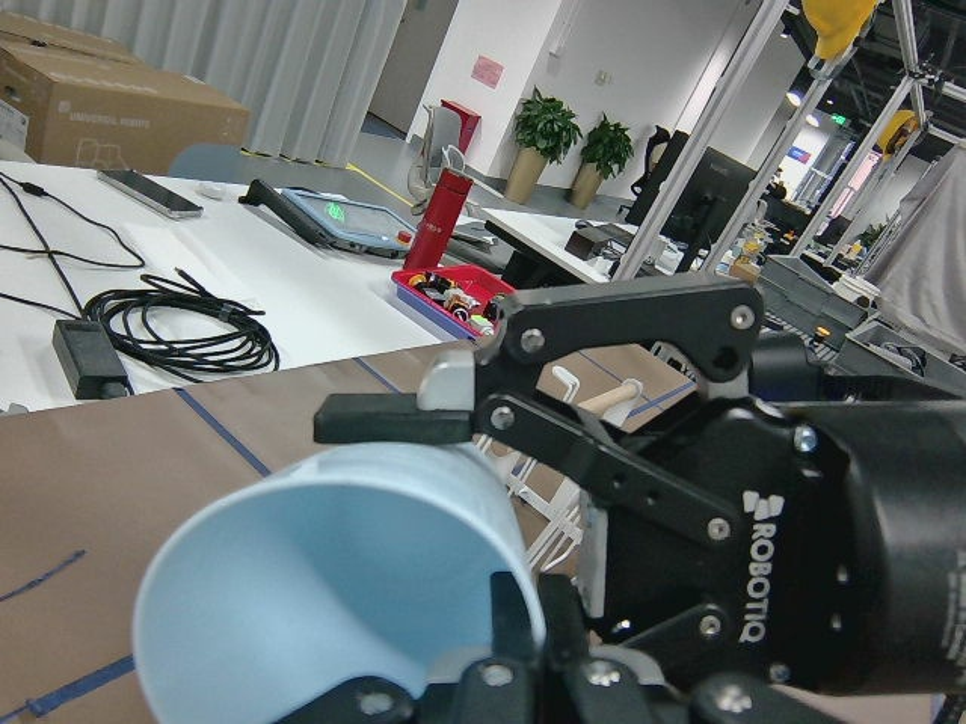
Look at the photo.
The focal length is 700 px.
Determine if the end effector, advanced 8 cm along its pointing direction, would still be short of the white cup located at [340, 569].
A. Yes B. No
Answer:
B.
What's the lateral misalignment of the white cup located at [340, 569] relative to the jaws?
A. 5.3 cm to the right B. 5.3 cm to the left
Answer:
B.
